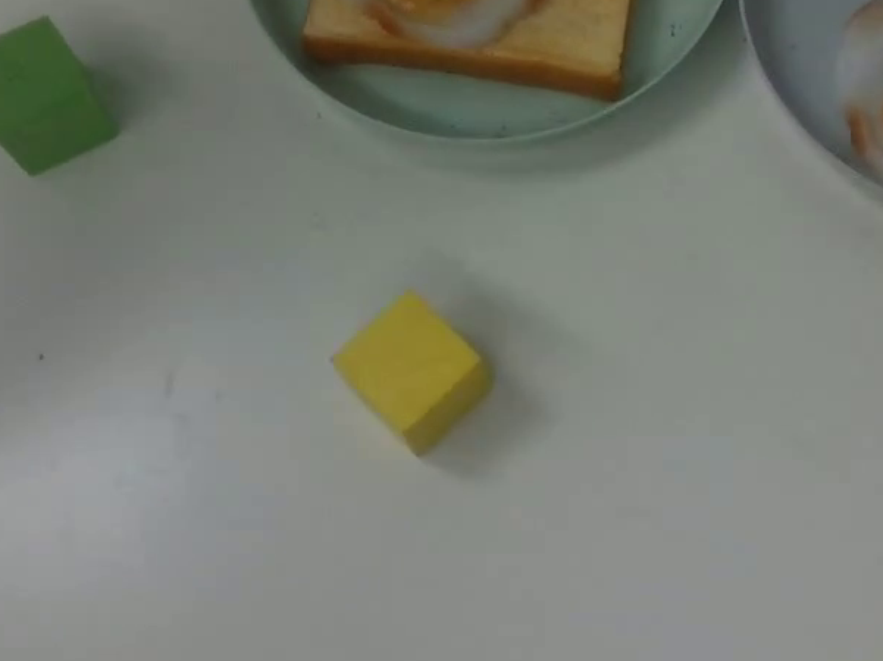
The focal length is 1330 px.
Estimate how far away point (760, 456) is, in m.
0.445
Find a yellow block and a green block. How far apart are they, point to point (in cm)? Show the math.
Yellow block: pixel (407, 362), depth ≈ 42.3 cm
Green block: pixel (47, 119), depth ≈ 46.1 cm
Difference across the image ≈ 15.2 cm
Depth difference = 46.1 − 42.3 = 3.8 cm
Distance = √(difference across the image² + depth difference²) = √(15.2² + 3.8²) = 15.7 cm
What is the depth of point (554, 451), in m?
0.448
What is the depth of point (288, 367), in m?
0.460
